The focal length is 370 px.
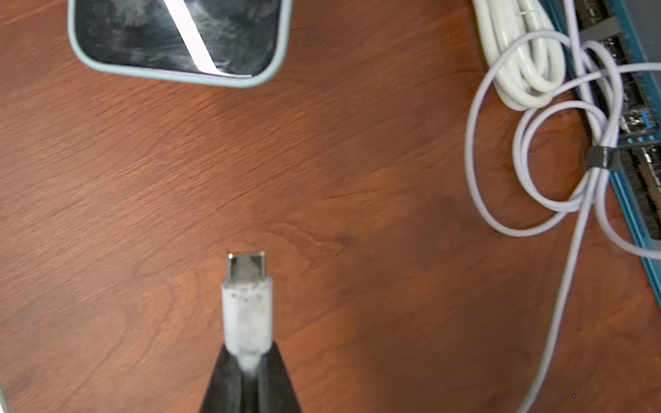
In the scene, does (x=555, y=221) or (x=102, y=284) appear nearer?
(x=102, y=284)

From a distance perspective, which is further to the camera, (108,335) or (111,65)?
(108,335)

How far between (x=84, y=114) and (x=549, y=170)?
0.991 ft

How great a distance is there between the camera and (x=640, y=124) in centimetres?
26.7

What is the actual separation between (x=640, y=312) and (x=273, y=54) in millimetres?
310

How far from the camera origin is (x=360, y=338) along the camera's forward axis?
0.24 meters

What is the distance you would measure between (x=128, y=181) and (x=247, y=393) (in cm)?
15.6

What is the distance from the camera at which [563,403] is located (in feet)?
0.94

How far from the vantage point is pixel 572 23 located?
24.9 cm

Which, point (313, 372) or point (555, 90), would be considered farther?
point (555, 90)

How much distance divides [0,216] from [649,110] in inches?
15.10

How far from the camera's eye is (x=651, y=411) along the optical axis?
0.30 metres

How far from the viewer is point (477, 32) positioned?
0.881 feet

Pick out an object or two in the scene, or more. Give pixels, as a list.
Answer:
- charging cable (248, 311)

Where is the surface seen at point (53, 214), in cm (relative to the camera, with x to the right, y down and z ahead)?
(-15.5, 0.5, 18.1)

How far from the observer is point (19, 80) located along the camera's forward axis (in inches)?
6.79

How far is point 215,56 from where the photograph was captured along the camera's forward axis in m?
0.11

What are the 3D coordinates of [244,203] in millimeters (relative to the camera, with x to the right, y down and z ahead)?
(-53, -2, 215)
